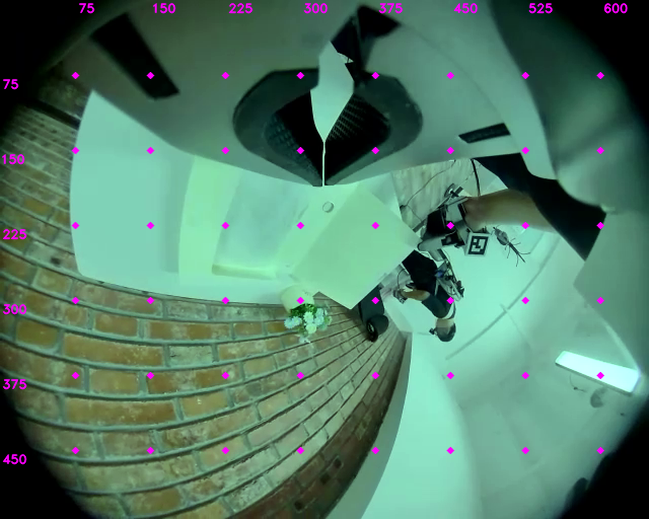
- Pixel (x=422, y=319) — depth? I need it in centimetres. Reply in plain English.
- It's roughly 215.4 cm from the lens.
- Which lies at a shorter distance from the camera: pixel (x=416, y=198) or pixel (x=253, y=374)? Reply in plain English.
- Should be pixel (x=253, y=374).
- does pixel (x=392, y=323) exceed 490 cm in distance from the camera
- no
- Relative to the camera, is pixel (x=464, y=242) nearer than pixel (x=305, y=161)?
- no
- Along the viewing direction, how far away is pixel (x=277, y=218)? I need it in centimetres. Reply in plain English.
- Roughly 31.7 cm.
